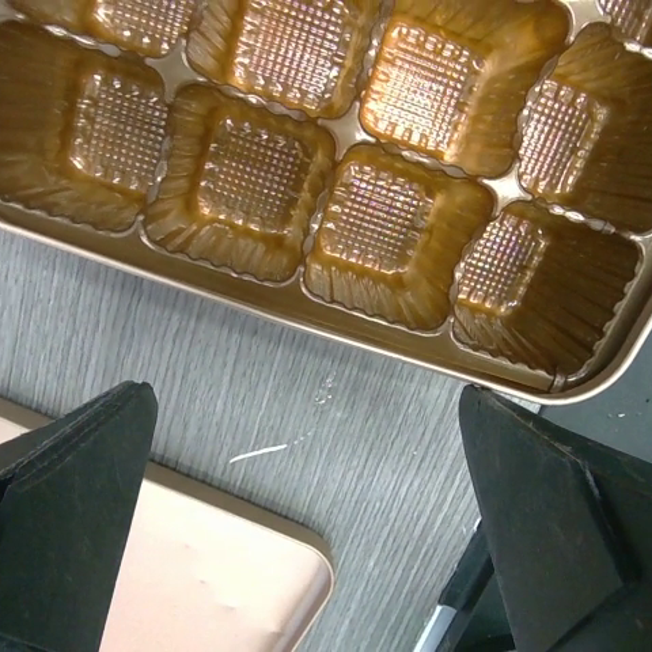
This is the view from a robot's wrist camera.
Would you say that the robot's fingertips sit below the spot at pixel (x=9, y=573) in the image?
no
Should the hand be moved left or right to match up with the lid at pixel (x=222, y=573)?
left
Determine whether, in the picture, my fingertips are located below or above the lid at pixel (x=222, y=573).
above
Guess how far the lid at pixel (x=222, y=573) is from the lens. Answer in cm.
23.2 cm
